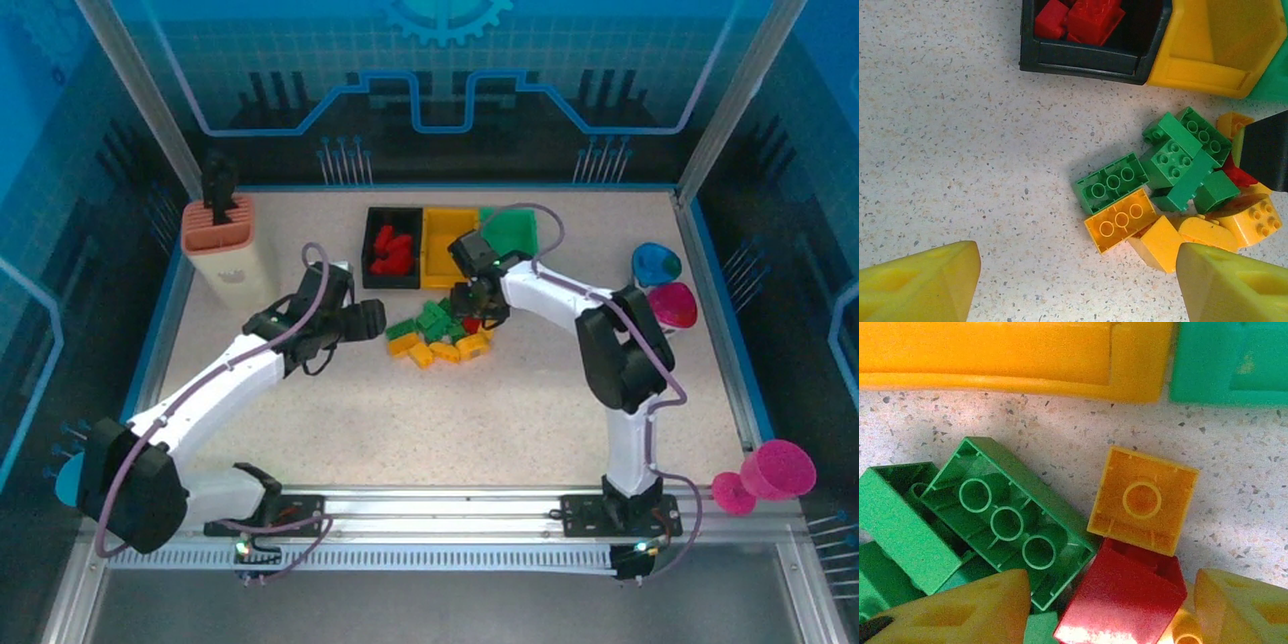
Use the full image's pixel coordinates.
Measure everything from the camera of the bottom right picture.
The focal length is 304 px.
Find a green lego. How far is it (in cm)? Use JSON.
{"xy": [1006, 519], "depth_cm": 11.5}
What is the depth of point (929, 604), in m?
0.069
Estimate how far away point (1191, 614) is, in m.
0.109
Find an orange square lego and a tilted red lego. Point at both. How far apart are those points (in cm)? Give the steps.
Orange square lego: at (1144, 501), depth ≈ 10.8 cm
Tilted red lego: at (1125, 601), depth ≈ 10.0 cm
Offset across the image ≈ 3.3 cm
Depth offset = 10.8 - 10.0 = 0.8 cm
Total distance = sqrt(offset across the image^2 + depth offset^2) = sqrt(3.3^2 + 0.8^2) = 3.4 cm
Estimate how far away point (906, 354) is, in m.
0.091
